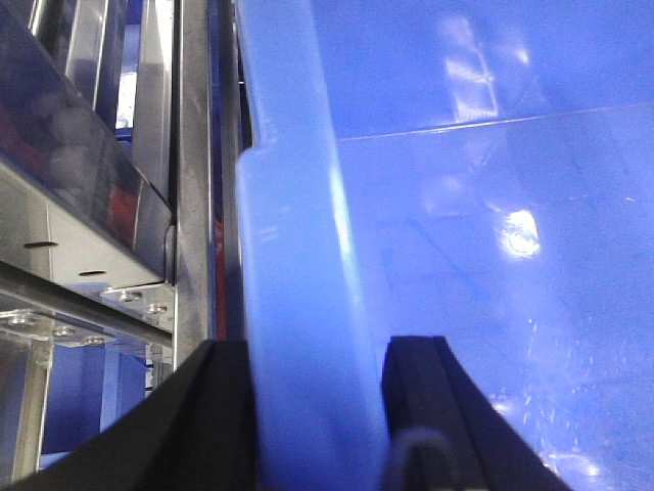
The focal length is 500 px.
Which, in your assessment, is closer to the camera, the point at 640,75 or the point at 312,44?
the point at 312,44

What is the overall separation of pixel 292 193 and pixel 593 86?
0.874 ft

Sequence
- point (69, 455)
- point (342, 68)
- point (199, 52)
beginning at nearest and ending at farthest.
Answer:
point (69, 455), point (342, 68), point (199, 52)

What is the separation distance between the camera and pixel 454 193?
288mm

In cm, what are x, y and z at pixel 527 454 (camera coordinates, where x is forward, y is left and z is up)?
(7.0, -3.0, -3.2)

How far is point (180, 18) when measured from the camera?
16.04 inches

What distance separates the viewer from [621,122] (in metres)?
0.302

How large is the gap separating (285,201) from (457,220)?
217 mm

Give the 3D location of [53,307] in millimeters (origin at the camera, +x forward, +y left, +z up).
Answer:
(320, 162, -53)

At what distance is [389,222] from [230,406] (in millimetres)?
213

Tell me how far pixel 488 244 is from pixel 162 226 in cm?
20.2

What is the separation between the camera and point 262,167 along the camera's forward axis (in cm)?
8.5

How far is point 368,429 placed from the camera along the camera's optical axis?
7.7 centimetres

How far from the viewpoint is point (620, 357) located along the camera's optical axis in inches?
10.21

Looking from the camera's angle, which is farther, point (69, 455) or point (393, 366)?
point (393, 366)

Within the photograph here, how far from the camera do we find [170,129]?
36.8 cm

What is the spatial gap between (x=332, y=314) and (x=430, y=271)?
20.4cm

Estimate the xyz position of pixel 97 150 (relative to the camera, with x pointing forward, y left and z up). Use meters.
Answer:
(0.220, 0.093, 0.031)

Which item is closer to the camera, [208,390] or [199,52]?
[208,390]

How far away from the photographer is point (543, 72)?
0.275 m

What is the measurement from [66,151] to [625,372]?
0.278 metres

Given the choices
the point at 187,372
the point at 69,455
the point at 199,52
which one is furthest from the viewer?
the point at 199,52

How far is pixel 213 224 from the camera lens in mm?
345
